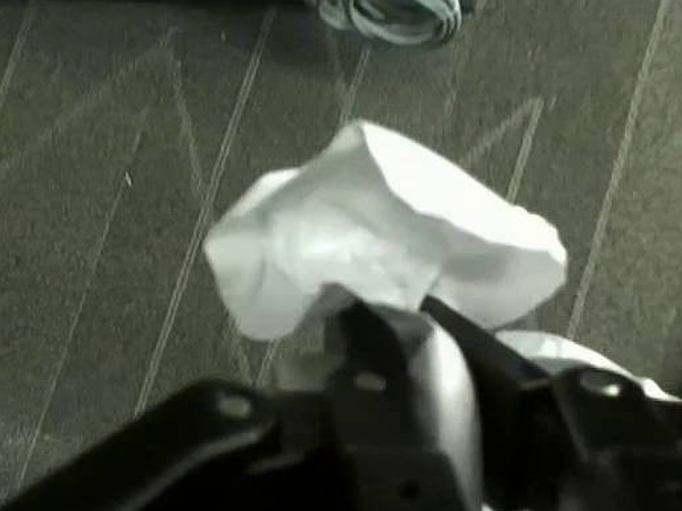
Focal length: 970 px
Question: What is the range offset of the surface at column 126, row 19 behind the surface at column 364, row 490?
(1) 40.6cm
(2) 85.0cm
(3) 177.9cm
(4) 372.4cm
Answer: 2

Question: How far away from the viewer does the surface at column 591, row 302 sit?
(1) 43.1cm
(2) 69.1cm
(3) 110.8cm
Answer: 3

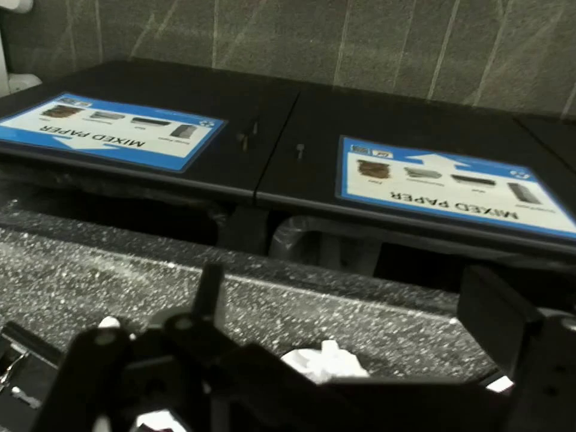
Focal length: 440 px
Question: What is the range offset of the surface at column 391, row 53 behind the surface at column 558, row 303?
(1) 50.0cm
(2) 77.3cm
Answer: 1

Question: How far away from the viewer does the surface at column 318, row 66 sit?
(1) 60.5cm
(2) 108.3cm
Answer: 2

